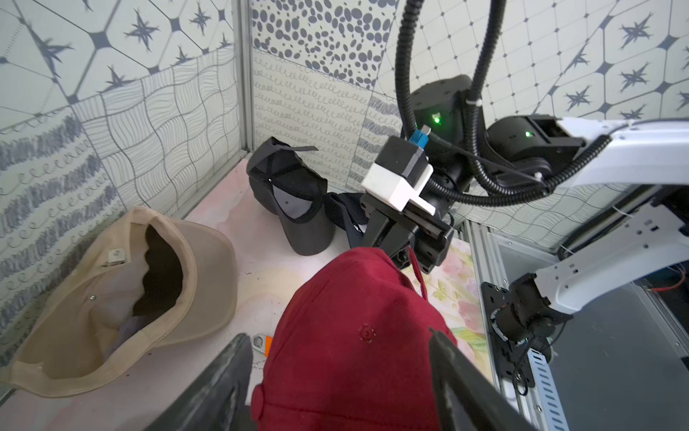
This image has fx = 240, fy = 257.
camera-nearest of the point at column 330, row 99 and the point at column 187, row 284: The point at column 187, row 284.
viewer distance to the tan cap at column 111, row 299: 39.6 cm.
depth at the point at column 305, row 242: 53.8 cm.
